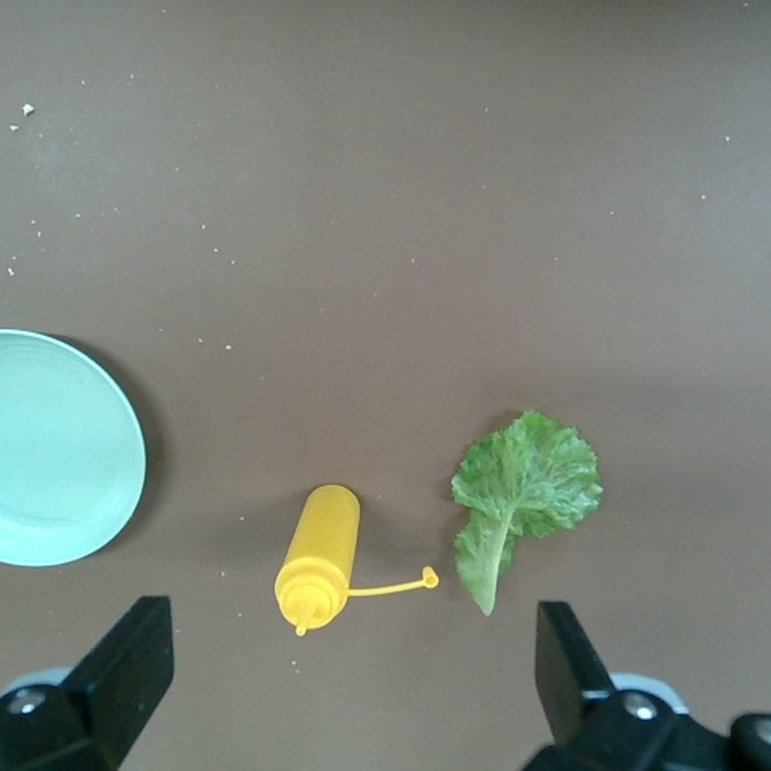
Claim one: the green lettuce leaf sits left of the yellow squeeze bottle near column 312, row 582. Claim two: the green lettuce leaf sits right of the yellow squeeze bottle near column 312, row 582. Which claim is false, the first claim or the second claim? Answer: the first claim
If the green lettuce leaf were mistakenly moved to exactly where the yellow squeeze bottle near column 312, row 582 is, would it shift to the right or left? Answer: left
